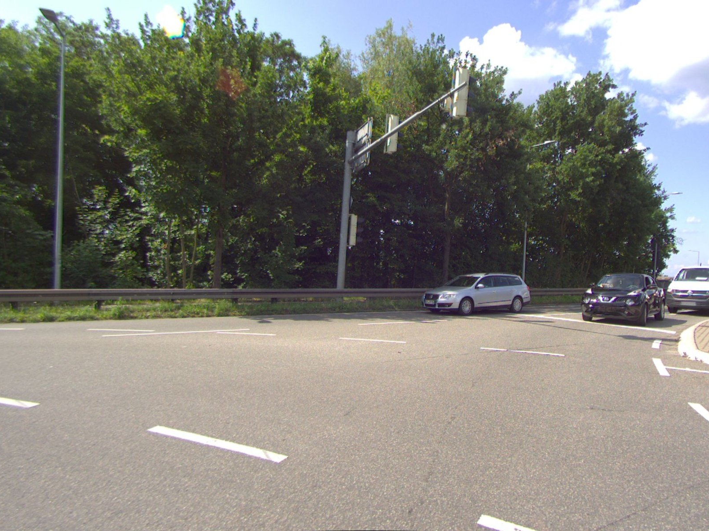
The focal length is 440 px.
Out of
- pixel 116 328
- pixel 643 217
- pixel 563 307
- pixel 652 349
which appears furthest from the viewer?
pixel 643 217

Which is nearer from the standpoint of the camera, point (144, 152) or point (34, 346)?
point (34, 346)

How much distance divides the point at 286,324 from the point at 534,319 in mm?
7264

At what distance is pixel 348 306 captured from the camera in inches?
620

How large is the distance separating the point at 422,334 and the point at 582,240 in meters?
26.1

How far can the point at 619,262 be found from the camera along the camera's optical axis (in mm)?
36151

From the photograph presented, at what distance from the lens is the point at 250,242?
20.9 meters

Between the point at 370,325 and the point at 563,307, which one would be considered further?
the point at 563,307

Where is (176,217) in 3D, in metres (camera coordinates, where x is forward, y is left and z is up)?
(17.22, 6.91, 1.77)

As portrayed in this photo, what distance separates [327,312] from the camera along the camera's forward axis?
1439cm

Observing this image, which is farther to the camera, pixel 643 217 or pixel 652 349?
pixel 643 217

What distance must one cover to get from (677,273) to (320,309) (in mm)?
15634

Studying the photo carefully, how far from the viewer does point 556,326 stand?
1119 cm

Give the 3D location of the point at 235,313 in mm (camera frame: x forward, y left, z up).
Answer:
(13623, 3654, -1447)

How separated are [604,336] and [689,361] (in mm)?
2612

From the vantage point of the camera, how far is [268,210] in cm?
1885

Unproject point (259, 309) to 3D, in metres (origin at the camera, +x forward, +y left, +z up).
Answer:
(14.32, 3.07, -1.40)

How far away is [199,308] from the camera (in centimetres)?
1364

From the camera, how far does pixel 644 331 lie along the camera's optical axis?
1074 centimetres

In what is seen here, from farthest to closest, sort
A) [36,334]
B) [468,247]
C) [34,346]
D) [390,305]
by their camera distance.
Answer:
[468,247]
[390,305]
[36,334]
[34,346]

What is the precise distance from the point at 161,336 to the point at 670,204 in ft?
120

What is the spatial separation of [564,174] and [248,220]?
18.1 m

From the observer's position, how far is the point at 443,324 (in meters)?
11.3
